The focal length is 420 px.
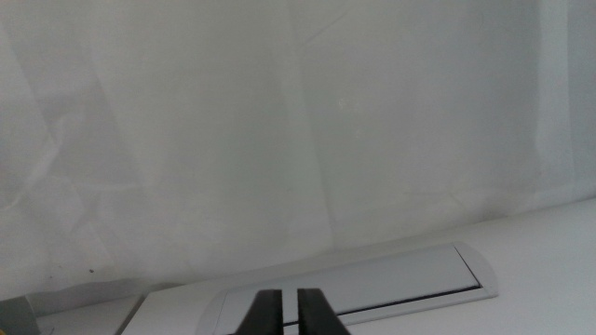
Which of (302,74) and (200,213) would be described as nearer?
(302,74)

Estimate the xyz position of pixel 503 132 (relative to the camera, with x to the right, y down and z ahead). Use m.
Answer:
(0.265, -0.045, 0.546)

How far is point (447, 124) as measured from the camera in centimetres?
53.7

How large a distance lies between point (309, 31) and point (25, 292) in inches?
21.76

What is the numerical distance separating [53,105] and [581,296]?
0.609 m

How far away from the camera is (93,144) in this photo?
53.9cm

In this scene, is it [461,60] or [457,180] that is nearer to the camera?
[461,60]

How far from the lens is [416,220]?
0.582 metres

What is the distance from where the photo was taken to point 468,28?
19.63 inches

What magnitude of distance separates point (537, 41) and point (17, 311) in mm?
798

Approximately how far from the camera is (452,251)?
508 mm

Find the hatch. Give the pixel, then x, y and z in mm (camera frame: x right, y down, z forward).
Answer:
(372, 285), at (87, 136, 487)

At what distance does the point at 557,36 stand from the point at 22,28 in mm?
629

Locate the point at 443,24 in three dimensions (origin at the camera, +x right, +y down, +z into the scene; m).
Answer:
(0.171, -0.167, 0.495)

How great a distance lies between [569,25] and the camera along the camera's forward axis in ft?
1.651

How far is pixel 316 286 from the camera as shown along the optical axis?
0.517 meters

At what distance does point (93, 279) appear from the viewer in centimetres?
61.8
